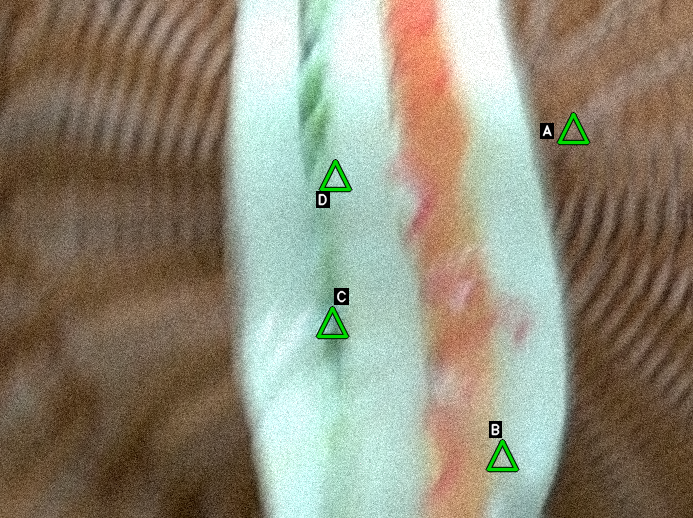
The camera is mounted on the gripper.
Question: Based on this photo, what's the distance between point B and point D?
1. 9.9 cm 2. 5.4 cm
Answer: 2. 5.4 cm

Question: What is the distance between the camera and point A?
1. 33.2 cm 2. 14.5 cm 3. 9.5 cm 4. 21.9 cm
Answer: 4. 21.9 cm

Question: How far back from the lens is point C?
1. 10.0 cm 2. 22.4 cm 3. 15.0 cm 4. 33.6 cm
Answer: 3. 15.0 cm

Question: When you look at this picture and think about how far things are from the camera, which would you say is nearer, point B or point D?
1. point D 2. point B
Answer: 2. point B

